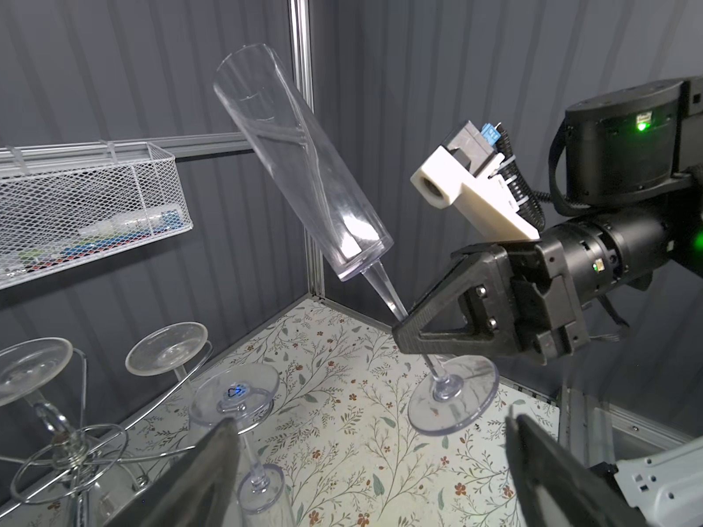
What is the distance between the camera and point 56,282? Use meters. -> ~0.493m
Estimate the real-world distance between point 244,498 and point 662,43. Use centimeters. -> ~73.6cm
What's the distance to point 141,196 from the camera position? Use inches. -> ~18.1in
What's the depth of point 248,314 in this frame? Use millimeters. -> ~823mm
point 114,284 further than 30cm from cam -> yes
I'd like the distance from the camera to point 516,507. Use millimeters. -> ~447mm
